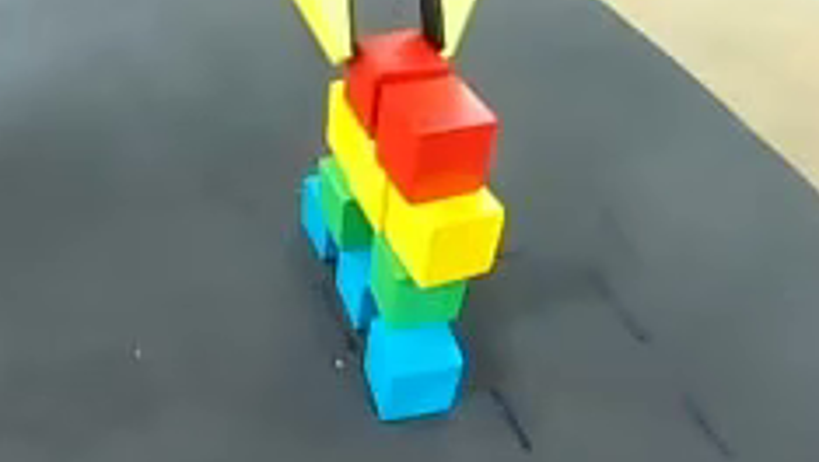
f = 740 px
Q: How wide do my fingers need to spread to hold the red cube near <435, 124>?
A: 3.9 centimeters
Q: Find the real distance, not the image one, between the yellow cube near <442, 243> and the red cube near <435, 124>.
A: 4.2 centimeters
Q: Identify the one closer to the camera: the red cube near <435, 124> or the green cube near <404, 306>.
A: The red cube
